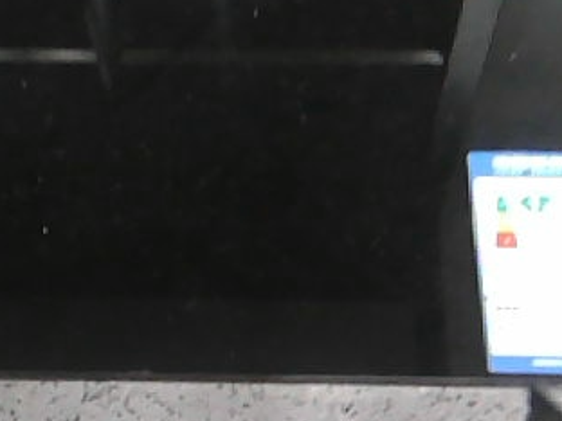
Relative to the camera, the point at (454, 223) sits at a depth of 24.5 centimeters.
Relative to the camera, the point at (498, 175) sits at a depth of 25.2 centimeters.
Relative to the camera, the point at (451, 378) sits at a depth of 22.5 centimeters.
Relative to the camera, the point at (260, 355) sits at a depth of 22.9 centimeters.
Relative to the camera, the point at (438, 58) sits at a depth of 27.2 centimeters.
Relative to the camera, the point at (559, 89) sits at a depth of 26.6 centimeters.
